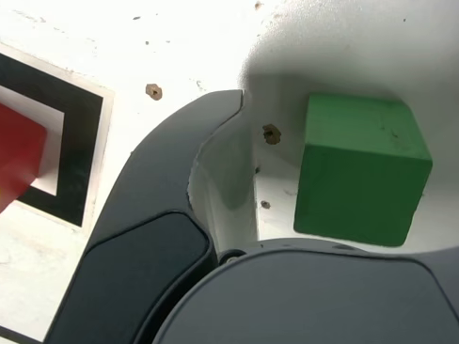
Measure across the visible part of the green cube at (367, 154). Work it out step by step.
Real size: about 5.5 cm
Opposite edges: (357, 242), (374, 98)
Size in pixels = sqrt((374 - 357)^2 + (242 - 98)^2) = 145 px
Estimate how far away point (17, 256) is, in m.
0.255
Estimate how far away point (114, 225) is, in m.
0.073
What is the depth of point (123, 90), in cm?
16.8
